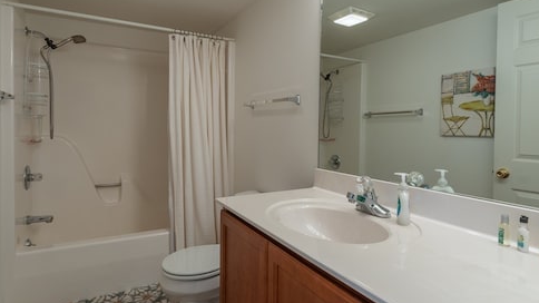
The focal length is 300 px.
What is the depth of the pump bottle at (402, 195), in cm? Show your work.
Endpoints: (402, 172), (403, 225)
Actual size ≈ 19.3 cm
Apparent size = √((403 − 402)² + (225 − 172)²) = 53 px
Depth = focal length × actual size / apparent size = 300 × 19.3 / 53 = 109.2 cm
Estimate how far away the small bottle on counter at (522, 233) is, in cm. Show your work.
Endpoints: (523, 214), (522, 251)
Actual size ≈ 10.2 cm
Apparent size = √((523 − 522)² + (251 − 214)²) = 37 px
Depth = focal length × actual size / apparent size = 300 × 10.2 / 37 = 82.7 cm
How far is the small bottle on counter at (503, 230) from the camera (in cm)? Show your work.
Endpoints: (504, 214), (501, 245)
Actual size ≈ 9.3 cm
Apparent size = √((504 − 501)² + (245 − 214)²) = 31 px
Depth = focal length × actual size / apparent size = 300 × 9.3 / 31 = 90.0 cm
